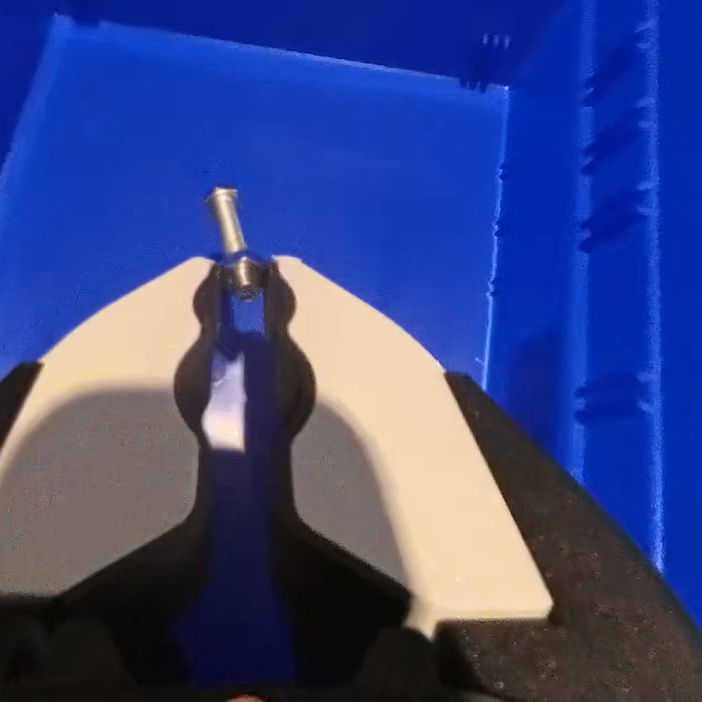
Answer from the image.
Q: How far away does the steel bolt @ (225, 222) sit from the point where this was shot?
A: Around 5.4 in.
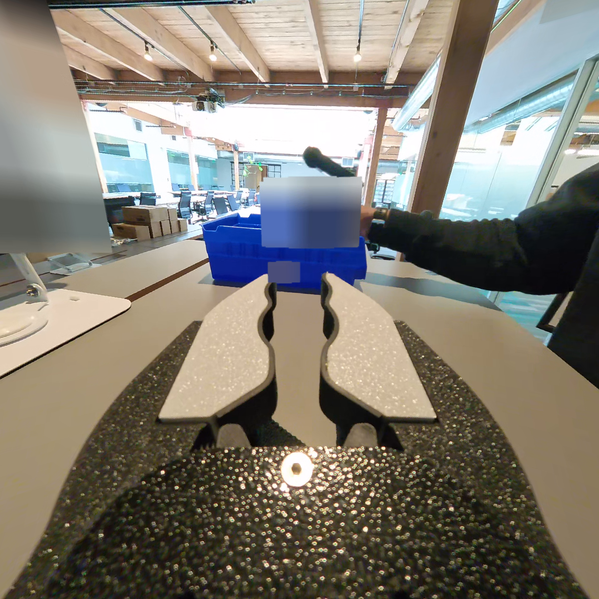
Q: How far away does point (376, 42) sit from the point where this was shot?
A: Around 152.9 in.
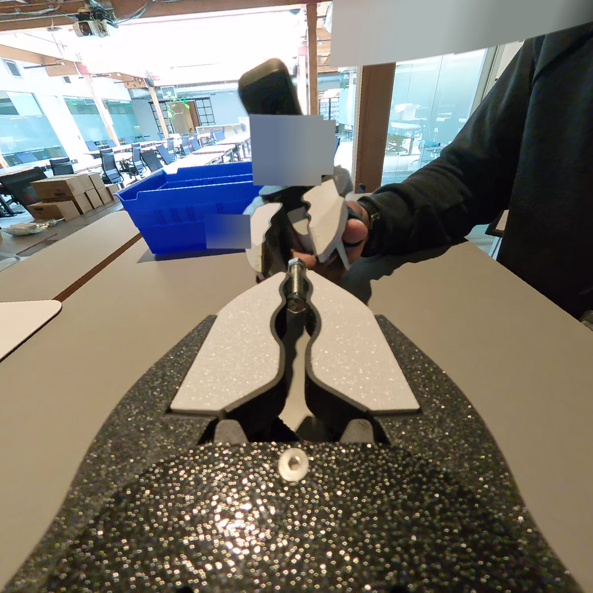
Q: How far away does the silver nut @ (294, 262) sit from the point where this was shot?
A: Around 5.5 in.
